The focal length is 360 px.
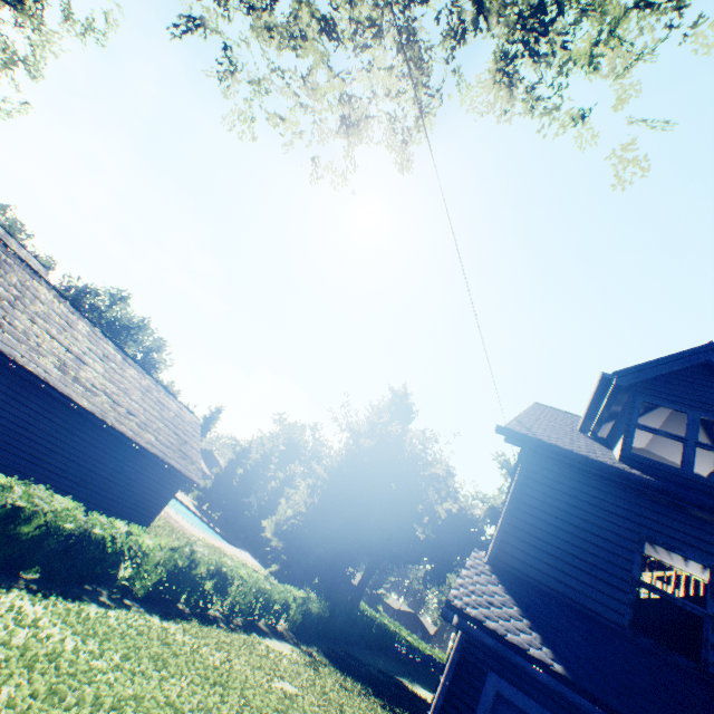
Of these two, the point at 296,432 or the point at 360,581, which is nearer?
the point at 360,581

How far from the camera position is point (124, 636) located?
7.88 m

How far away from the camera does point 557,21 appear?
5.87 meters

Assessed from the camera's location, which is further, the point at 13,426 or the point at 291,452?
the point at 291,452

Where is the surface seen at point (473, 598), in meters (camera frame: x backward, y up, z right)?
(-5.30, -3.59, 1.73)

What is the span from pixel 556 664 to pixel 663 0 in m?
13.4

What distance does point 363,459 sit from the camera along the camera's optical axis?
3628 cm

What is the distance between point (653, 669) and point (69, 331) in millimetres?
15877

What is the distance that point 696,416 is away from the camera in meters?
7.25

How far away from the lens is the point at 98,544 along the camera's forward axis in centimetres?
929

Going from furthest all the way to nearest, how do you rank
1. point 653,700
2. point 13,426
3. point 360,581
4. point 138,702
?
point 360,581 > point 13,426 > point 138,702 > point 653,700

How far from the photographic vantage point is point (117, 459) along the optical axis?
41.0ft

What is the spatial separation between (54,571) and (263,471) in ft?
159

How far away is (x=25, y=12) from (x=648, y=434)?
24628 mm

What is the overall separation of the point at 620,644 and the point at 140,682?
8.04 m

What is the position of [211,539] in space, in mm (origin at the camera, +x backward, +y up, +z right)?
(-31406, -16047, -12808)

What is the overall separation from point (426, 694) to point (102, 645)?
2781 cm

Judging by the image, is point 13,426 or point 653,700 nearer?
point 653,700

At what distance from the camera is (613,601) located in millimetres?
5633

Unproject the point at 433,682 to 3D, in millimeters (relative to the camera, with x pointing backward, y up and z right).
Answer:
(-36375, -33135, 7787)

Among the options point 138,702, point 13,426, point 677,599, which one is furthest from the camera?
point 13,426

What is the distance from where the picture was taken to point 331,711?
10.1 metres

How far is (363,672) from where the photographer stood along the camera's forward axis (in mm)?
21625
